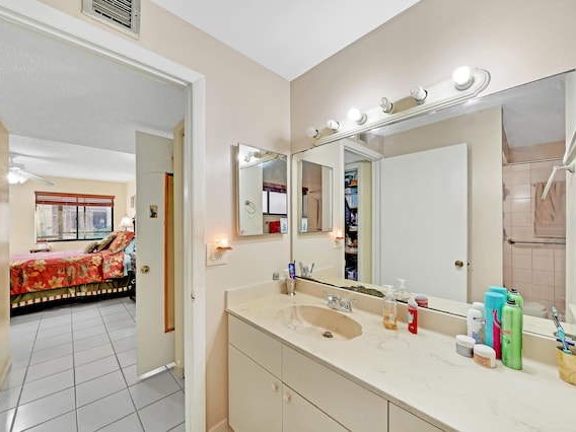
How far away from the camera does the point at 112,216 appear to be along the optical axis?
675 centimetres

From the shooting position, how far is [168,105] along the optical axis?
211cm

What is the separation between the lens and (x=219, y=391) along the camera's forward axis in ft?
4.80

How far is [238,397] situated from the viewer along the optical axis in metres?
1.37

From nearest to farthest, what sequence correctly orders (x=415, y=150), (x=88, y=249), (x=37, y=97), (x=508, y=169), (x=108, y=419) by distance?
(x=508, y=169)
(x=415, y=150)
(x=108, y=419)
(x=37, y=97)
(x=88, y=249)

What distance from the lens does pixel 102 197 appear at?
658cm

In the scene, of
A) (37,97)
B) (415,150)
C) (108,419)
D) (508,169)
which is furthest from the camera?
(37,97)

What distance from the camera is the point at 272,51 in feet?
5.18

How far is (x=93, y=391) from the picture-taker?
1.89 m

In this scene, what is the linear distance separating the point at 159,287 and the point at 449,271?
7.08ft

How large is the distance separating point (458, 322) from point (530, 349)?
0.74ft

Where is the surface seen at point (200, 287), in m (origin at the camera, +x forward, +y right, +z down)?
(1.37, -0.50, 0.40)

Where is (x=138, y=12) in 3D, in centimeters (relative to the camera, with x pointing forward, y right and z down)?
(114, -71, -96)

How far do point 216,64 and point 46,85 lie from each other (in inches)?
55.3

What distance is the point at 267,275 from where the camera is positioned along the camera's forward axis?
5.66ft

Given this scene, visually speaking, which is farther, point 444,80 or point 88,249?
point 88,249

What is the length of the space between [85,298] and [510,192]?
17.8ft

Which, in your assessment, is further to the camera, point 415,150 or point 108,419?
point 108,419

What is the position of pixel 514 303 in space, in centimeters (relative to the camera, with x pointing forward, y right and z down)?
(93, 83, 32)

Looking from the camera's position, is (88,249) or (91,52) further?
(88,249)

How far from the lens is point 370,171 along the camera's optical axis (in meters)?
1.50

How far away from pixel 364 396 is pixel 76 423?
2001 mm

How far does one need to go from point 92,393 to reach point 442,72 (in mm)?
3136
